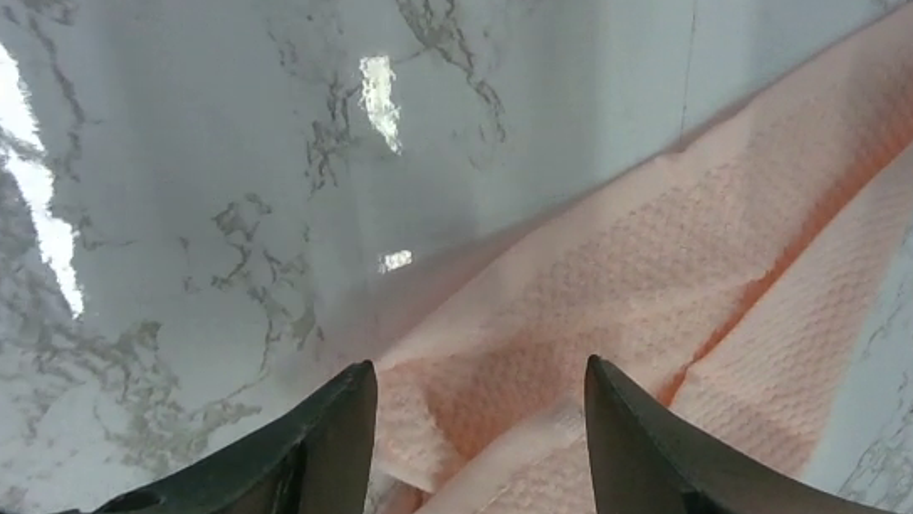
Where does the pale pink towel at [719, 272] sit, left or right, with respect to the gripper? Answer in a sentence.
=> In this image, the pale pink towel at [719, 272] sits on the gripper's right.
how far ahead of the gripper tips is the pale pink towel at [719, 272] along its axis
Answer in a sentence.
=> Along the tool axis, the pale pink towel at [719, 272] sits beyond the tool tip by 0.062 m.
